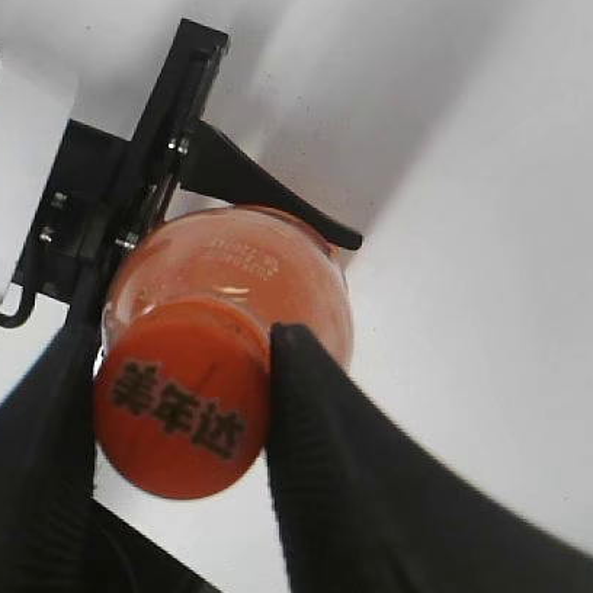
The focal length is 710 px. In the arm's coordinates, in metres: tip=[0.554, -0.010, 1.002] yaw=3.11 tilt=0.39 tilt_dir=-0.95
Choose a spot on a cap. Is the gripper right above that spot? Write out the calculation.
Cap: at (183, 380)
Spot straight below the gripper: (185, 379)
Gap right in the picture ≈ 0.002 m
Gap up in the picture ≈ 0.003 m
Picture right, in the arm's axes = (cos(yaw), sin(yaw)) = (cos(3.11), sin(3.11)) = (-1.000, 0.032)
Picture up, in the arm's axes = (-sin(yaw), cos(yaw)) = (-0.032, -1.000)
Move = gap right × picture right + gap up × picture up = 0.002 × (-1.000, 0.032) + 0.003 × (-0.032, -1.000) = (-0.002, -0.003) m
Target = tip + move = (0.554, -0.010) + (-0.002, -0.003) = (0.552, -0.013) m
Length of the move = √((-0.002)² + (-0.003)²) = 0.004 m
Lined up (within 0.02 m)? 0.004 < 0.02, so yes
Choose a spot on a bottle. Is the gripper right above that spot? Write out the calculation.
Bottle: at (196, 297)
Spot straight below the gripper: (185, 379)
Gap right in the picture ≈ 0.000 m
Gap up in the picture ≈ 0.013 m
Picture right, in the arm's axes = (cos(yaw), sin(yaw)) = (cos(3.11), sin(3.11)) = (-1.000, 0.032)
Picture up, in the arm's axes = (-sin(yaw), cos(yaw)) = (-0.032, -1.000)
Move = gap right × picture right + gap up × picture up = 0.000 × (-1.000, 0.032) + 0.013 × (-0.032, -1.000) = (0.000, -0.013) m
Target = tip + move = (0.554, -0.010) + (0.000, -0.013) = (0.554, -0.023) m
Length of the move = √(0.000² + (-0.013)²) = 0.013 m
Lined up (within 0.02 m)? 0.013 < 0.02, so yes
